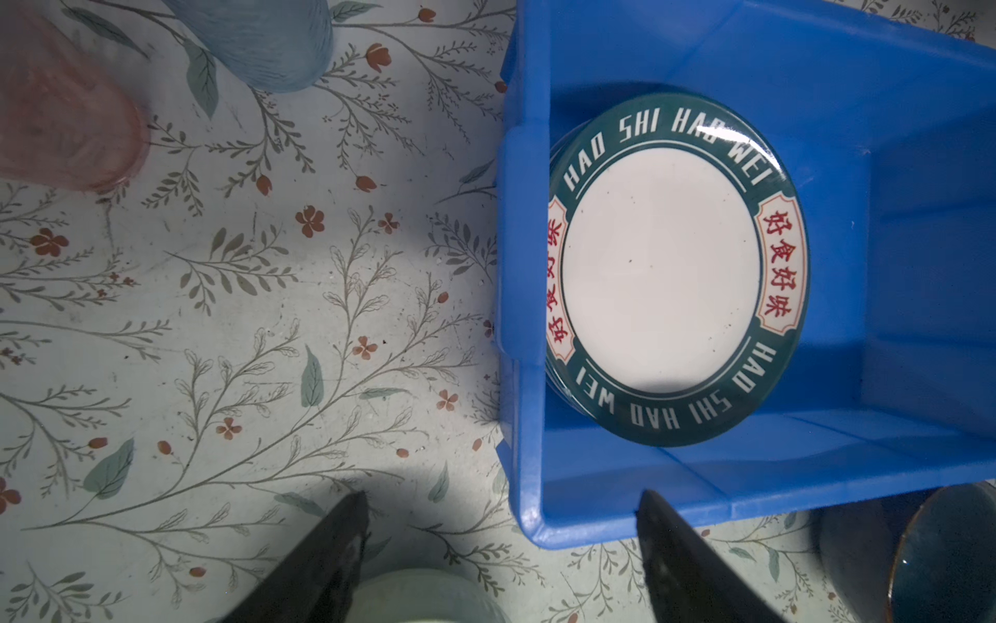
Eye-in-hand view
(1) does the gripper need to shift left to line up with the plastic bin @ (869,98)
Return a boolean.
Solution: false
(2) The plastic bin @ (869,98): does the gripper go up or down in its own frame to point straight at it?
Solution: up
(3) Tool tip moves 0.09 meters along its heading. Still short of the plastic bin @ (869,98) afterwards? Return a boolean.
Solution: true
